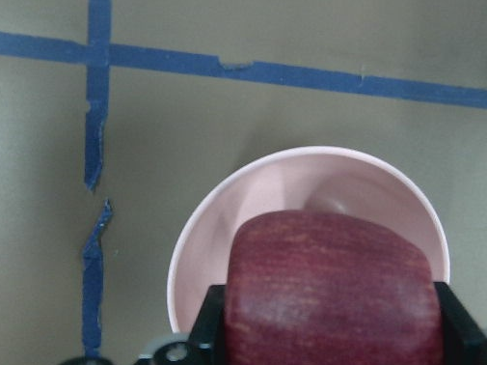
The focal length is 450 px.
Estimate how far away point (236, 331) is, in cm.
12.3
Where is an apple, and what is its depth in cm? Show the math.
Location: (335, 334)
Opposite edges: (225, 321), (440, 321)
Apparent size = 440 - 225 = 215 px
True size: about 6.2 cm
Depth = focal length * true size / apparent size = 450 * 6.2 / 215 = 13.0 cm
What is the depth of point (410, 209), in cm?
20.2
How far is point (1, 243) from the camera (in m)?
0.215
